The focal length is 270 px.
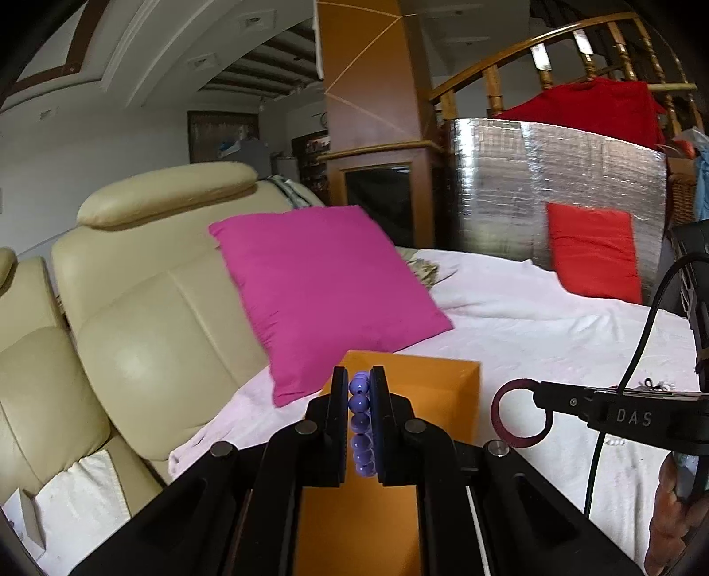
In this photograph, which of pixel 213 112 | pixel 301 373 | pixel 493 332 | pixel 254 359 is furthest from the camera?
pixel 213 112

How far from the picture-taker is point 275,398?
0.409 meters

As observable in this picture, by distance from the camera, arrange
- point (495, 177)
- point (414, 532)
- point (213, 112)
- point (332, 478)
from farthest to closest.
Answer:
point (213, 112) > point (495, 177) > point (414, 532) > point (332, 478)

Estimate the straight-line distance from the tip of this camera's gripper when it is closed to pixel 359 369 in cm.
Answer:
30.0

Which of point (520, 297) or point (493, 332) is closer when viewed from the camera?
point (493, 332)

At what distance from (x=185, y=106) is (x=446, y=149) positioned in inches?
170.31

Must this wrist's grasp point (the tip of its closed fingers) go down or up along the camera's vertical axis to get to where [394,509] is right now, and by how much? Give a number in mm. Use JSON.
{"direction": "down", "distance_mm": 187}

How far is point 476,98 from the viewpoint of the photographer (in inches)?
115.77

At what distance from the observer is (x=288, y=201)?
0.833m

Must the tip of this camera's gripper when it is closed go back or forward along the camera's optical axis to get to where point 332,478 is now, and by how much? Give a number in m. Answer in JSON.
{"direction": "back", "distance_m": 0.069}

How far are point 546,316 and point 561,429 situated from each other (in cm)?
36.2

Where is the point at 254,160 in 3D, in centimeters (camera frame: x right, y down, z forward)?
(-157.8, -226.6, 364.5)

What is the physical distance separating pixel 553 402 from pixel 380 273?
415 millimetres

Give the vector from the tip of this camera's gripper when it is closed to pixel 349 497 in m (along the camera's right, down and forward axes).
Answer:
(-0.005, 0.183, 0.121)

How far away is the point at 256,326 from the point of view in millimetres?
427

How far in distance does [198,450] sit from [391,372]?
32.9 cm

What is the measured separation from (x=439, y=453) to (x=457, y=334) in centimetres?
52.2

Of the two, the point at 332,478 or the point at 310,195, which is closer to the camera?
the point at 332,478

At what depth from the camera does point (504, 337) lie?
501 mm

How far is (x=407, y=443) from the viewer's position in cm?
7.1

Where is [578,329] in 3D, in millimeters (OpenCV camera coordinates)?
(516, 58, 470)

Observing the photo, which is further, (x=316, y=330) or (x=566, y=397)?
(x=316, y=330)

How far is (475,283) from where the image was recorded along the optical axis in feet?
2.138

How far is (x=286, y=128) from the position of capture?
15.259ft

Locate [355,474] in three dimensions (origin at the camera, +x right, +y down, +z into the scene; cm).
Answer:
(0.1, 20.3, 28.0)

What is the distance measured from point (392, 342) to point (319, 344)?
0.138 m

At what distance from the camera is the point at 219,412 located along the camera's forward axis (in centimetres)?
38.4
